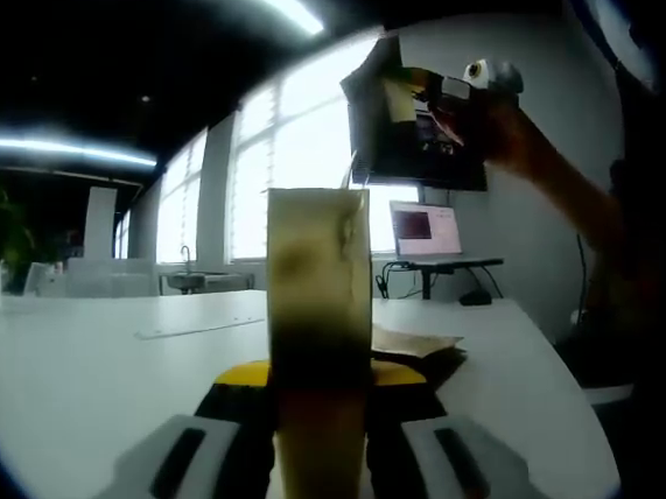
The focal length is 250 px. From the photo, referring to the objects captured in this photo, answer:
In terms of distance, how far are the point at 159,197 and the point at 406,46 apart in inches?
194.20

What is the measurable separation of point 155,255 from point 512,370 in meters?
5.207

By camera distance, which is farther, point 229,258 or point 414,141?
point 229,258

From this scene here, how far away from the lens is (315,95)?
6.527 ft

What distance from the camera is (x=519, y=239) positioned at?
97.8 cm

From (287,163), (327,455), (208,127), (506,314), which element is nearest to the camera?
(327,455)

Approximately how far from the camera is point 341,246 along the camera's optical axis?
0.089 metres

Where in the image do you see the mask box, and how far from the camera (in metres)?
(317, 314), 0.085 metres

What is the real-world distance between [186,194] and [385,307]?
378.7cm

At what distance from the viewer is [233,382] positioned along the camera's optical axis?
81mm

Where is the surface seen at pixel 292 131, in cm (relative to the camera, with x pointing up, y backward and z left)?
(112.4, -213.9, 38.3)

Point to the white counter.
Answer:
(78,372)

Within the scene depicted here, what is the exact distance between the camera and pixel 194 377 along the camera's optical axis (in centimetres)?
22.9

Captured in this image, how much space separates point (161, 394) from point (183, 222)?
12.653 feet

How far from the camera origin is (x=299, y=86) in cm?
211.5

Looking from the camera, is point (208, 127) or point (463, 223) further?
point (208, 127)

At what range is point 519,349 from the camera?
247mm

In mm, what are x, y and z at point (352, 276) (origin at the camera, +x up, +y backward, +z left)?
(-10, -87, -7)

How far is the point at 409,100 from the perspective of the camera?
23.8cm
